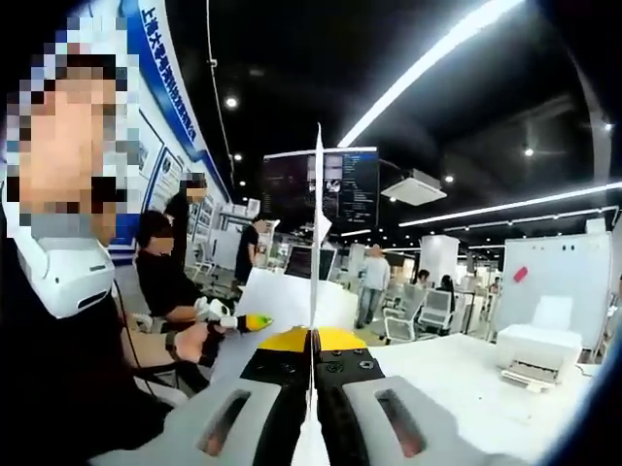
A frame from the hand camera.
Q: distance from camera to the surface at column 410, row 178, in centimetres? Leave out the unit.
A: 282.1
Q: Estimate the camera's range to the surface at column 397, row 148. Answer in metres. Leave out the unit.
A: 2.689
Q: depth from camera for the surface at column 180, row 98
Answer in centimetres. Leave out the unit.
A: 140.8
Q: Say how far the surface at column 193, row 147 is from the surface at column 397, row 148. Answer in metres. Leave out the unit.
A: 2.926
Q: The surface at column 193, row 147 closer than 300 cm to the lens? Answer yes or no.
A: Yes.
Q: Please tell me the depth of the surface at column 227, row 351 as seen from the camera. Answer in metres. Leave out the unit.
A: 0.328
